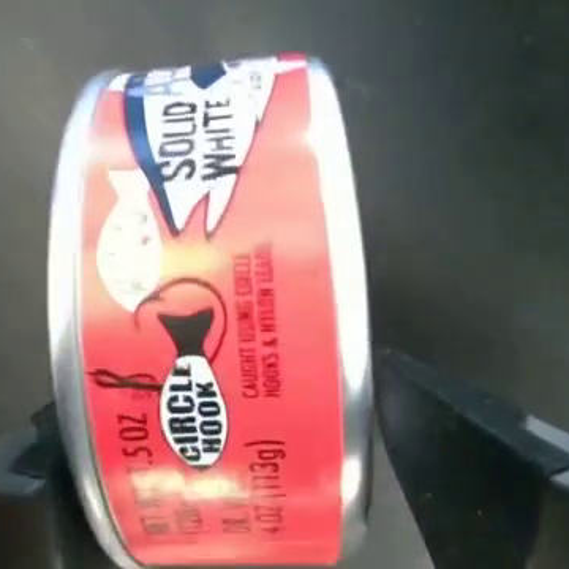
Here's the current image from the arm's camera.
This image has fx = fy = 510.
How much should the end effector move right or left, up or down, and forward or back to get to the red-labelled tin near (211,285)? Answer: left 0.5 inches, up 1.3 inches, back 1.3 inches
